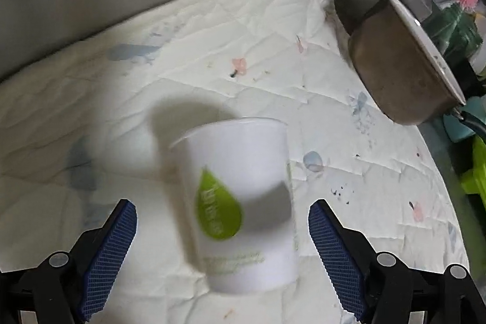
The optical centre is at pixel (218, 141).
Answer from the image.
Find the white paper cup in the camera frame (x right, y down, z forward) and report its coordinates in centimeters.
(0.9, 3.4, 12.3)
